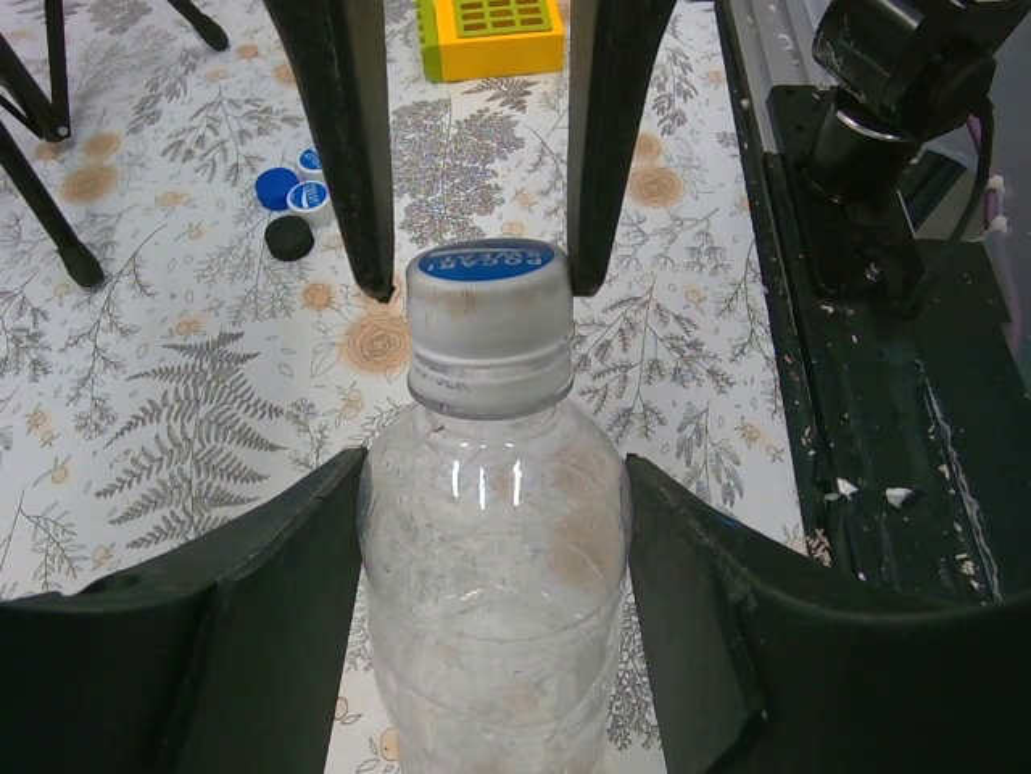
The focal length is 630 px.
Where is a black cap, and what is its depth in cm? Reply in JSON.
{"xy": [287, 234], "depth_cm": 40.8}
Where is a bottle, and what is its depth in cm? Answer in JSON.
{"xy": [495, 495], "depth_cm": 11.6}
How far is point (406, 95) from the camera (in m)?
0.491
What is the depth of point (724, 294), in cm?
39.4
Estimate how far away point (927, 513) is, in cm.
32.6
